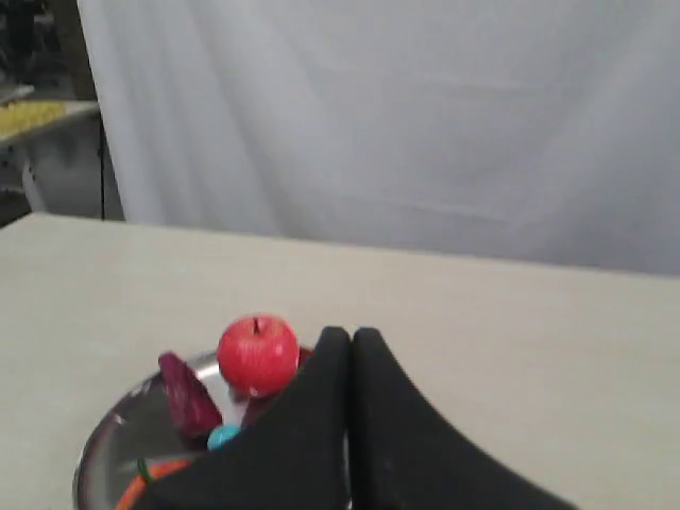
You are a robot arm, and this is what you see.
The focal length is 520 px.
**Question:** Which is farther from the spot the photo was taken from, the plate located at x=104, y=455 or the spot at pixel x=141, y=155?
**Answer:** the spot at pixel x=141, y=155

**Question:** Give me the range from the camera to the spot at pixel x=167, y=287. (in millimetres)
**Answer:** roughly 739mm

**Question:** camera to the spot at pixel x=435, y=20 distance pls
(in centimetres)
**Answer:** roughly 92.1cm

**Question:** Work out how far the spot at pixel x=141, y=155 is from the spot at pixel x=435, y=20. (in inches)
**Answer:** roughly 26.6in

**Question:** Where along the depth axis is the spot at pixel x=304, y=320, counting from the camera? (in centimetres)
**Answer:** roughly 64.1cm

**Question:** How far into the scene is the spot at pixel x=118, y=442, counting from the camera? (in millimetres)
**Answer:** roughly 483mm

